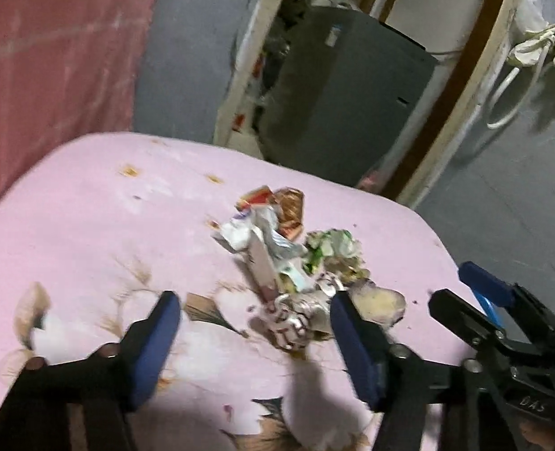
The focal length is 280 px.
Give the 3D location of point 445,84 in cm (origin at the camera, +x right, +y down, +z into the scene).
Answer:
(62.5, -50.4, 76.5)

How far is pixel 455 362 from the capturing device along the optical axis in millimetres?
168

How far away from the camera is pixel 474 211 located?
0.783m

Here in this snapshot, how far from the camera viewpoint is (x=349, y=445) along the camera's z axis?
0.317 feet

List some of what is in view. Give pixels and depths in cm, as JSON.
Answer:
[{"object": "crumpled printed wrapper", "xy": [291, 321], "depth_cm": 12.7}, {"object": "pink flowered tablecloth", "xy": [81, 227], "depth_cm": 12.9}]

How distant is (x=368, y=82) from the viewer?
3.159 ft

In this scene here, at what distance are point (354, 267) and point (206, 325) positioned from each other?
0.394ft

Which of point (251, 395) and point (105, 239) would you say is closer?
point (251, 395)

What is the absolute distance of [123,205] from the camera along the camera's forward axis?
0.154 meters

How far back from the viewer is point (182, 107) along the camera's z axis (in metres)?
0.565

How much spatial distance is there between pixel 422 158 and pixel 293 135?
1.787 ft

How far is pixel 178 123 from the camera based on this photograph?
591 millimetres

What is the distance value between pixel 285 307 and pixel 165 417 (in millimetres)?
76

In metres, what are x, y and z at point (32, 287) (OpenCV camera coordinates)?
(-0.117, 0.031, 0.090)

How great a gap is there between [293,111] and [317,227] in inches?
41.25

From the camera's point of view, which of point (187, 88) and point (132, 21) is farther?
point (187, 88)

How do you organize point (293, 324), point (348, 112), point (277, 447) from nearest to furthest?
point (277, 447), point (293, 324), point (348, 112)

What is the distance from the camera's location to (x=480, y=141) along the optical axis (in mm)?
764
